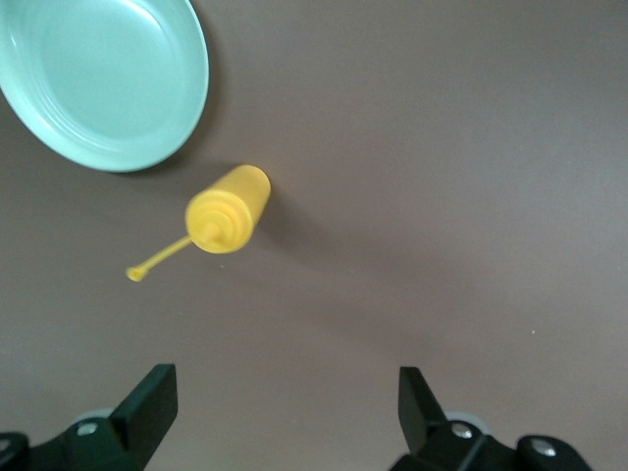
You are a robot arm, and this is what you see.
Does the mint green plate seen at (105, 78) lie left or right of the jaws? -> left
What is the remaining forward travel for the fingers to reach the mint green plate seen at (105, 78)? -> approximately 23 cm
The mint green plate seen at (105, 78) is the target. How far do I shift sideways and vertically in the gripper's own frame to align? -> left: 19 cm; up: 19 cm
